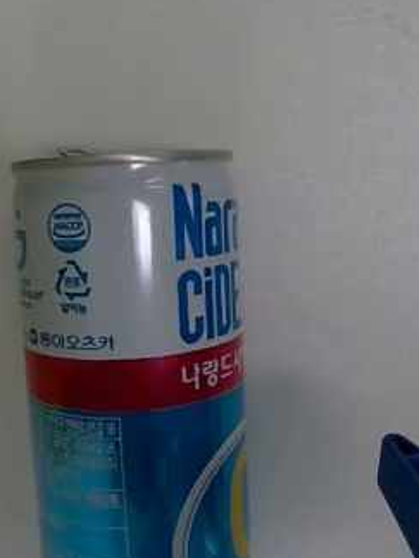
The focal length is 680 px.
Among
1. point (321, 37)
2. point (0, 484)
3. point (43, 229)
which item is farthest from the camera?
point (0, 484)

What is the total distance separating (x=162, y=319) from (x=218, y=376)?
0.020m

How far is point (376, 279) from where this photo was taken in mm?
183

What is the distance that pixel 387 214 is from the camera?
0.593 feet

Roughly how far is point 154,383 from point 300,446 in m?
0.067

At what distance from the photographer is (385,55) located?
176mm

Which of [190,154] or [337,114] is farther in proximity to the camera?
[337,114]

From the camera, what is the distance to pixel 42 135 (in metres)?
0.183

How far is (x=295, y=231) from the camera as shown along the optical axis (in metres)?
0.183

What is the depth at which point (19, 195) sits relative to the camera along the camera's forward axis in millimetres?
141

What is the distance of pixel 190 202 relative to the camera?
0.456 ft

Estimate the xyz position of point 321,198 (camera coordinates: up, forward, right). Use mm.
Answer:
(21, 181, 29)

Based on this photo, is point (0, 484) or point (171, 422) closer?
point (171, 422)

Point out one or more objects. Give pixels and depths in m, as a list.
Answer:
- blue can [138, 438]: 0.141 m

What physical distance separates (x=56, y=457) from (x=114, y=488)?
0.049 feet

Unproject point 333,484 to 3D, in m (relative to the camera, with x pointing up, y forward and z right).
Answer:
(-0.057, 0.192, 0.034)

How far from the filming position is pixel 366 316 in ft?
0.607

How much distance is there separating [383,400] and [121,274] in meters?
0.089
